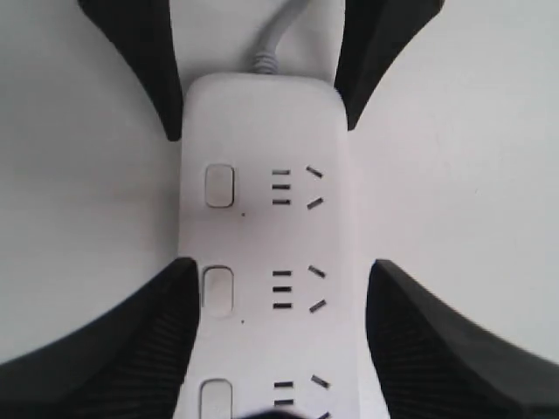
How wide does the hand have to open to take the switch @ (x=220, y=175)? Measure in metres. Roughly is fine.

0.01

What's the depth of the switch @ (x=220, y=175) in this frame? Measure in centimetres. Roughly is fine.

17

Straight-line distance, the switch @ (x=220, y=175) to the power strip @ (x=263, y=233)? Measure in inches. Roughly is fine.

1

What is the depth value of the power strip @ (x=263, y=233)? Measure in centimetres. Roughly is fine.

17

